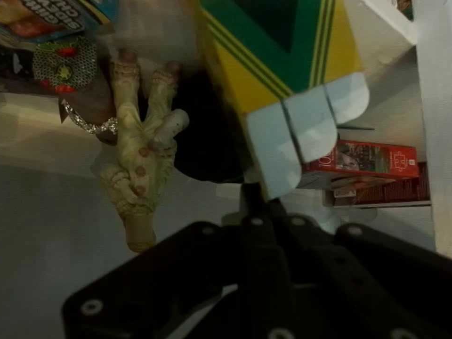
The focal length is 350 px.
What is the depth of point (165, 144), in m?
0.328
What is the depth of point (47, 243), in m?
0.466
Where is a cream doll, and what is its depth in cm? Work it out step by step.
Pixel: (135, 178)
Endpoints: (135, 251), (150, 91)
Span in the image = sqrt((150 - 135)^2 + (251 - 91)^2) = 161 px
Actual span: about 16.1 cm
Distance = focal length * actual span / span in the image = 350 * 16.1 / 161 = 35.0 cm
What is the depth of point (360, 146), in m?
0.567
